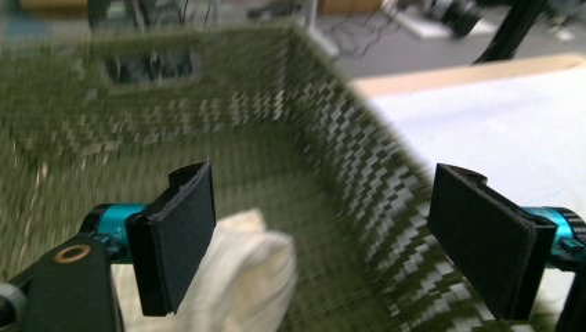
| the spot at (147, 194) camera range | 27 cm |
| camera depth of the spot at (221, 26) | 26 cm |
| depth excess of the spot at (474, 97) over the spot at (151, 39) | 20 cm |
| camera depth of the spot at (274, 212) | 27 cm |
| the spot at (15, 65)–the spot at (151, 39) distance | 10 cm |
